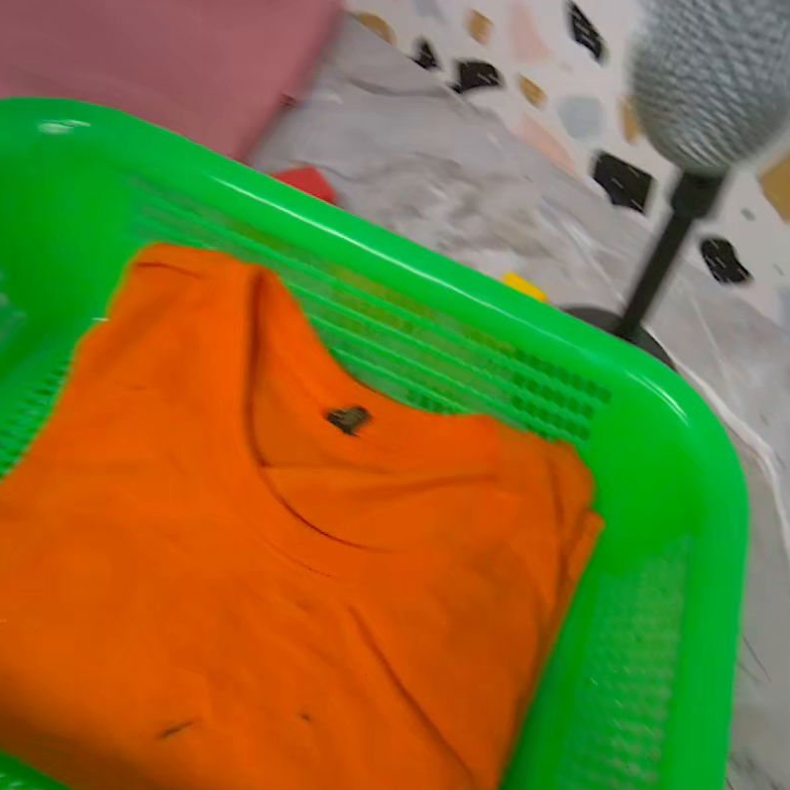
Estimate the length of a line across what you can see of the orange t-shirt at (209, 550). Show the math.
Physical span ≈ 24.3 cm
Edge pixels: (26, 453), (522, 718)
Apparent span = √((522 − 26)² + (718 − 453)²) = 562 px
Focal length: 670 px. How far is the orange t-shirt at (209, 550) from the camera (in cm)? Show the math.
Distance from the camera = focal length × physical span ÷ apparent span = 670 × 24.3 ÷ 562 = 29.0 cm
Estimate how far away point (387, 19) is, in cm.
57.3
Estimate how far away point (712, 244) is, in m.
0.521
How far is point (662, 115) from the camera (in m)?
0.193
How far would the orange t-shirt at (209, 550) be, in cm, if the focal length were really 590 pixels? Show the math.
Distance from the camera = focal length × physical span ÷ apparent span = 590 × 24.3 ÷ 562 = 25.5 cm
